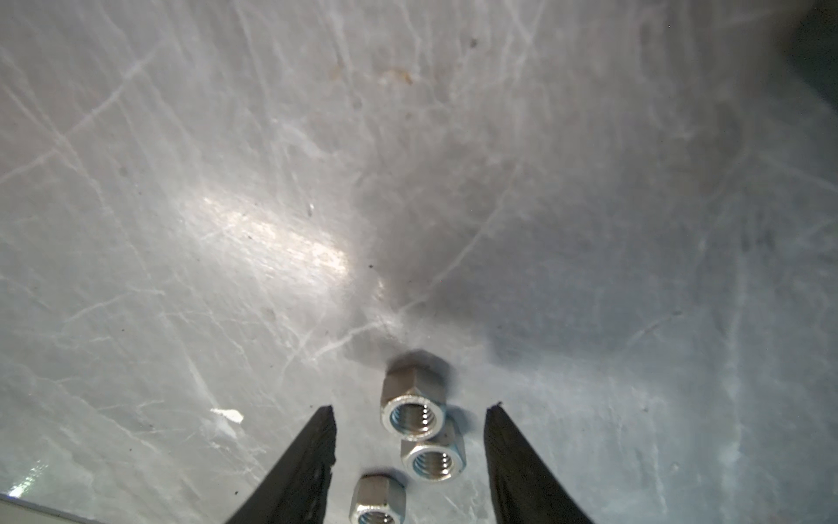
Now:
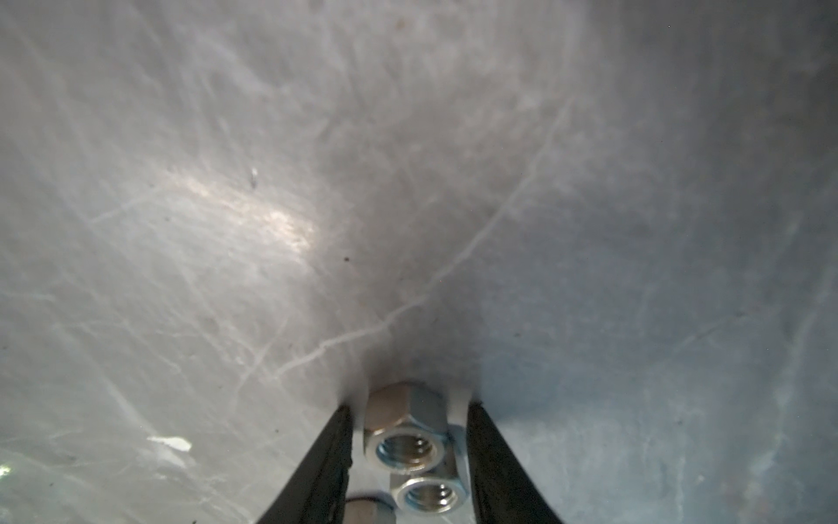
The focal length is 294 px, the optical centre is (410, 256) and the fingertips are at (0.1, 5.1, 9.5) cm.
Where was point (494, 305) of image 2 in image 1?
[480, 302]
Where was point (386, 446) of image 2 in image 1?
[397, 415]
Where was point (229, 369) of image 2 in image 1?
[280, 351]
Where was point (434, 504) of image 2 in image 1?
[436, 473]
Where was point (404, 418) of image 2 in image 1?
[412, 389]
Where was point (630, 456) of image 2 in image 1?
[607, 442]
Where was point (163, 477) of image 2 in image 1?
[217, 446]
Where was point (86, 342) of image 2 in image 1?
[180, 327]
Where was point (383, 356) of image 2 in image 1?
[396, 343]
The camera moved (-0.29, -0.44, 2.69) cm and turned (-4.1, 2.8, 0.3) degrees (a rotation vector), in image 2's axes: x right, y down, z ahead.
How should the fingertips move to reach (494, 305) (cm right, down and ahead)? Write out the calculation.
Same point in image 1: (480, 302)
Lens distortion: small
Corrected for the turn = (480, 302) rotated by (4.1, -2.8, -0.3) degrees = (465, 280)
Parallax in x = 465 - 494 = -29 px
Pixels from centre = 465 - 410 = 55 px
Depth = (focal length * move right - pixels from centre * move ahead) / parallax = (294 * (-0.29) - 55 * 2.69) / (-29) = (-85.26 - 147.95) / (-29) = -233.21 / (-29) = 8.0 cm
Right of the camera = (x - centre x) * depth / focal length = (494 - 410) * 8.0 / 294 = 2.3 cm
Down from the camera = (y - centre y) * depth / focal length = (305 - 256) * 8.0 / 294 = 1.3 cm
Offset = (right, down, depth) - fingertips = (2.3, 1.3, 8.0) - (0.1, 5.1, 9.5) = (2.2, -3.8, -1.5) cm
Between the fingers? no
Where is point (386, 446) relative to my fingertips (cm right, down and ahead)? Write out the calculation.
Same point in image 1: (397, 415)
Lens distortion: small
Corrected for the turn = (397, 415) rotated by (4.1, -2.8, -0.3) degrees = (384, 389)
Parallax in y = 389 - 446 = -57 px
Pixels from centre = 389 - 256 = 133 px
Depth = (focal length * move down - pixels from centre * move ahead) / parallax = (294 * (-0.44) - 133 * 2.69) / (-57) = (-129.36 - 357.77) / (-57) = -487.13 / (-57) = 8.5 cm
Right of the camera ~ -0.7 cm
Down from the camera ~ 5.2 cm
Offset = (right, down, depth) - fingertips = (-0.7, 5.2, 8.5) - (0.1, 5.1, 9.5) = (-0.8, 0.1, -1.0) cm
Between the fingers? yes
